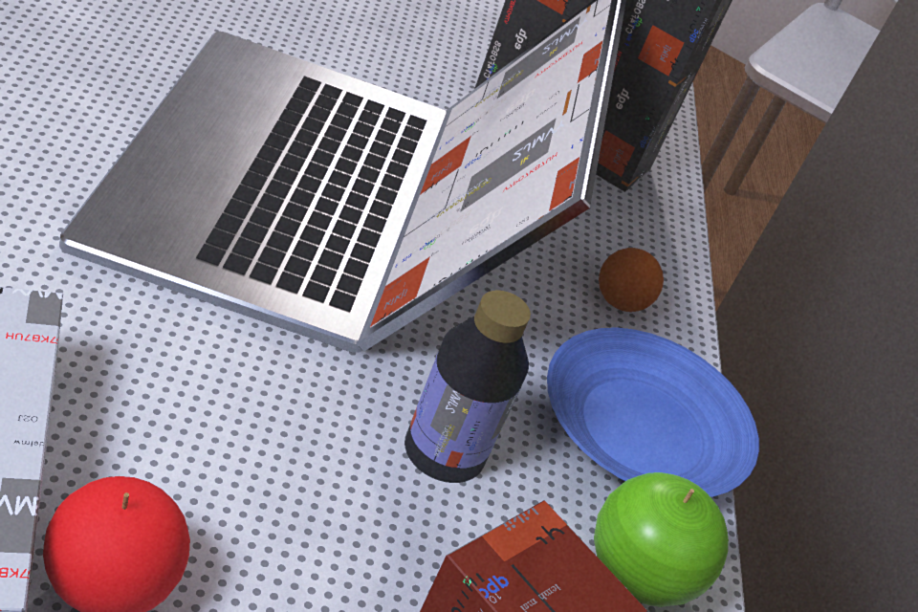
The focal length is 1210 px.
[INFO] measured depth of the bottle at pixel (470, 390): 70.0 cm
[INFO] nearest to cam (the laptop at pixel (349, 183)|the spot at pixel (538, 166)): the spot at pixel (538, 166)
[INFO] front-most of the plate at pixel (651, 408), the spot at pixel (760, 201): the plate at pixel (651, 408)
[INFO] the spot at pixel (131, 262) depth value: 79.8 cm
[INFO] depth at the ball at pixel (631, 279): 89.7 cm
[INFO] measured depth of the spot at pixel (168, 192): 86.1 cm
